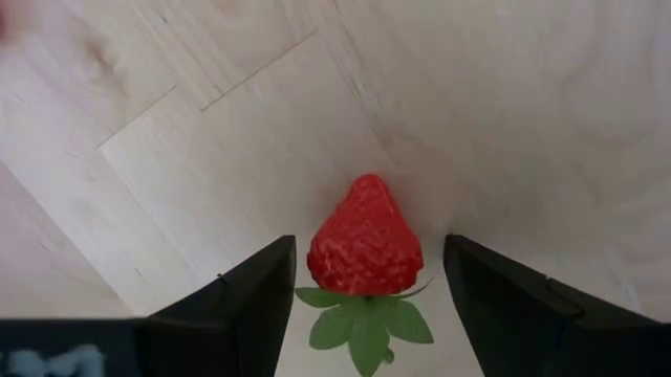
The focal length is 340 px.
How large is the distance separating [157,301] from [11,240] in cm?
8.0

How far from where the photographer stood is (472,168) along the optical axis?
3.89 inches

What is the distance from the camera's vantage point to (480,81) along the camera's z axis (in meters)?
0.090

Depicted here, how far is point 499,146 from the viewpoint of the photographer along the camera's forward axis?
0.311ft

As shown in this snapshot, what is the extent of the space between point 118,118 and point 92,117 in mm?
12

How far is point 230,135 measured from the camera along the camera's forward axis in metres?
0.114

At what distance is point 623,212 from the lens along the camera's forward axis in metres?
0.093

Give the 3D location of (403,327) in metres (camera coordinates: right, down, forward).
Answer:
(0.024, 0.051, 0.126)

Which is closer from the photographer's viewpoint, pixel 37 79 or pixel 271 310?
pixel 271 310

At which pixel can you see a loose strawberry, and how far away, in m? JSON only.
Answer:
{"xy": [365, 251], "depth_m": 0.093}

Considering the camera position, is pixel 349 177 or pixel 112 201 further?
pixel 112 201

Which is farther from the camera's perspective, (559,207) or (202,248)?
(202,248)

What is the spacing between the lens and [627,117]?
3.35 inches

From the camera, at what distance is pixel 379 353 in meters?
0.133

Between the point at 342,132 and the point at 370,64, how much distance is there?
0.021 m

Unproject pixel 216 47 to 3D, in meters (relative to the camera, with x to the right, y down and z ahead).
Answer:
(-0.037, -0.044, 0.104)

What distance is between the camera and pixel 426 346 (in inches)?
5.02

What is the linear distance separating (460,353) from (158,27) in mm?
152
